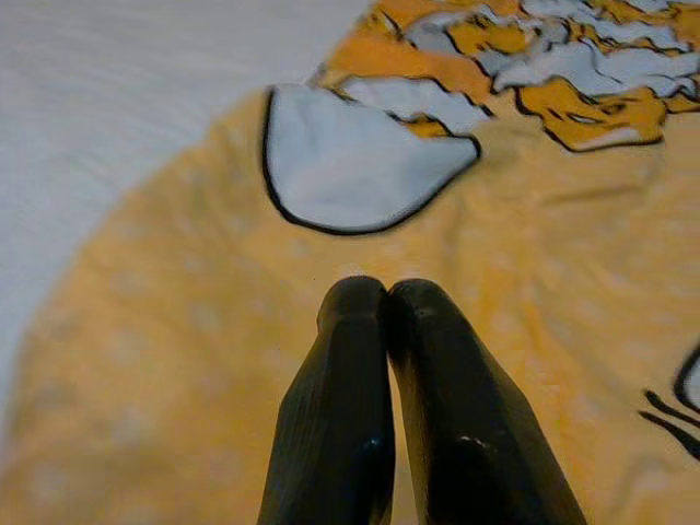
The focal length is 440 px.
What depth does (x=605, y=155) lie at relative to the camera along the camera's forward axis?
29.9cm

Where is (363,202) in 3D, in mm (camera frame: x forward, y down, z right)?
(254, -33, 9)

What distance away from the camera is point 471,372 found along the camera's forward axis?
0.07 meters

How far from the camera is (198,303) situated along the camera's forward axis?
198mm

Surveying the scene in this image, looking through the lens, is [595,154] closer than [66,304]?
No

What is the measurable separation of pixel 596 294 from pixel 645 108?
0.744 feet

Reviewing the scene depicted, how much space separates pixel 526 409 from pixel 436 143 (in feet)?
0.77

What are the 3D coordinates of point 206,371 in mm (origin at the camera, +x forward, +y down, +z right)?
(174, 43, -55)

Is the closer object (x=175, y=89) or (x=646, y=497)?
(x=646, y=497)

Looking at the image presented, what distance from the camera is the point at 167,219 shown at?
233 millimetres

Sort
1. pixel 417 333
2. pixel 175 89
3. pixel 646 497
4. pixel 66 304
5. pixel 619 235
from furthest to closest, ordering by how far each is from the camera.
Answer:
1. pixel 175 89
2. pixel 619 235
3. pixel 66 304
4. pixel 646 497
5. pixel 417 333

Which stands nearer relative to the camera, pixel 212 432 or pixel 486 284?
pixel 212 432

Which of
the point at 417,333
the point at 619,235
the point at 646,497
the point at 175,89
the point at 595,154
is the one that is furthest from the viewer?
the point at 175,89

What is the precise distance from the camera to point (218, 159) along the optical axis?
0.26 metres

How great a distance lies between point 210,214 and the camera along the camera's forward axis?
0.24 meters

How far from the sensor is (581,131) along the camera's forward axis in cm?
31.9

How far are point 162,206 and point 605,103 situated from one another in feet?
1.12

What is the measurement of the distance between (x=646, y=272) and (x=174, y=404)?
23.0 cm

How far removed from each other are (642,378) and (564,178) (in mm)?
138

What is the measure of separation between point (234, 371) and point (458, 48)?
1.306 ft

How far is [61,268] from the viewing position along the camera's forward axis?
232 mm

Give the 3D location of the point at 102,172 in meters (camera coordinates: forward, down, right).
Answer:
(0.295, -0.059, -0.161)

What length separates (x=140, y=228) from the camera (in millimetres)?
226
